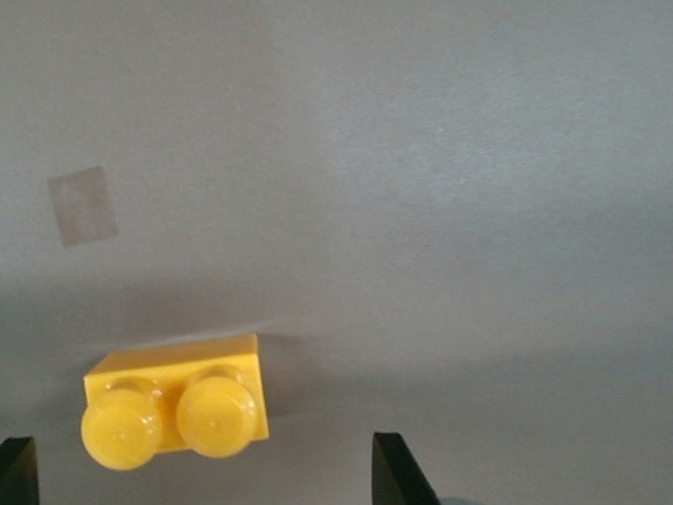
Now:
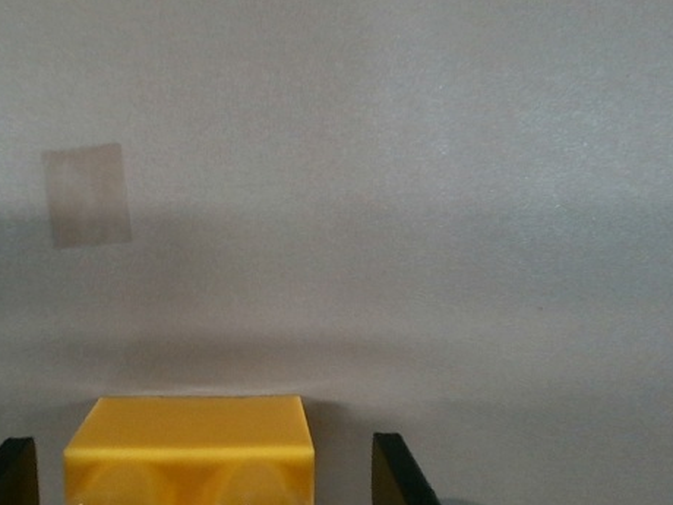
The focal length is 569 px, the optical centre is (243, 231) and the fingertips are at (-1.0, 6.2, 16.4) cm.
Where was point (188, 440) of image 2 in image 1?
[170, 363]
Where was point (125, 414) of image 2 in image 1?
[127, 357]
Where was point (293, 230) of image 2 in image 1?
[234, 212]
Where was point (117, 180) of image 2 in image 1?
[103, 192]
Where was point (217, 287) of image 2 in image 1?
[184, 260]
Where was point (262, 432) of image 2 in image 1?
[223, 352]
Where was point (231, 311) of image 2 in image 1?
[197, 276]
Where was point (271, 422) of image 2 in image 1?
[230, 346]
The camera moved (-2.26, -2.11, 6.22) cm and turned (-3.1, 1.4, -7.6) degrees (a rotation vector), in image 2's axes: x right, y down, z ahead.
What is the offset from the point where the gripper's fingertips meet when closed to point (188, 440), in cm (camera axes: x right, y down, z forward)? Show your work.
Match in image 1: (170, 363)
Lens distortion: small
With the camera's turn undone = (170, 363) rotated by (3.1, -1.4, 7.6) degrees = (142, 320)
Shift in y = 320 − 440 = -120 px
Pixels from centre = 320 − 231 = 89 px
Depth = (focal length × move down − pixels from centre × move ahead) / shift = (569 × (-2.11) − 89 × 6.22) / (-120) = (-1200.59 − 553.58) / (-120) = -1754.17 / (-120) = 14.6 cm
Right of the camera = (x − centre x) × depth / focal length = (188 − 243) × 14.6 / 569 = -1.4 cm
Down from the camera = (y − centre y) × depth / focal length = (440 − 231) × 14.6 / 569 = 5.4 cm
Offset = (right, down, depth) − fingertips = (-1.4, 5.4, 14.6) − (-1.0, 6.2, 16.4) = (-0.4, -0.8, -1.8) cm
Between the fingers? yes
